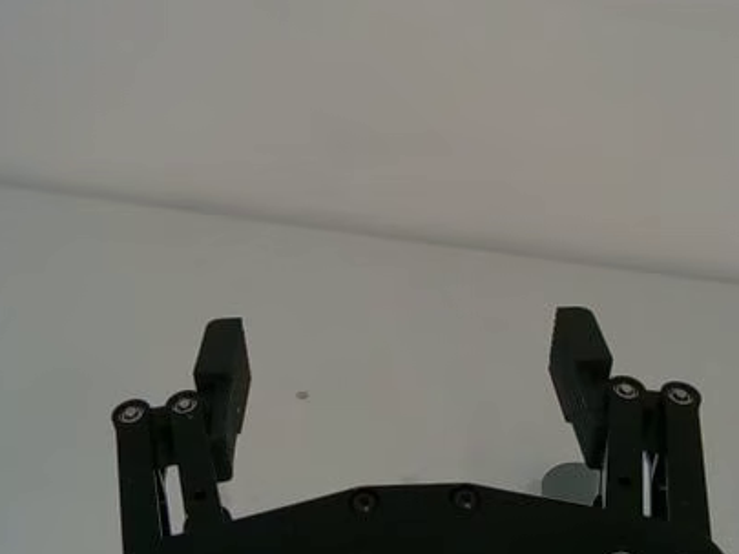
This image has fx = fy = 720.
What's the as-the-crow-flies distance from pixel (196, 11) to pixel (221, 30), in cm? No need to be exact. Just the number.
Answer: 2
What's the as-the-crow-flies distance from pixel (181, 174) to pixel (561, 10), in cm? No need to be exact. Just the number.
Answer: 26
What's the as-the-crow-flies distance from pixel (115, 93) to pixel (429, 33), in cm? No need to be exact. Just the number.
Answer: 21
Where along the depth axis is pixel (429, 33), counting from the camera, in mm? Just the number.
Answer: 386
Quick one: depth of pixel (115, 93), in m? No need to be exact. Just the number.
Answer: 0.45
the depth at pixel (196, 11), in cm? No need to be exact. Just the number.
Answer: 41
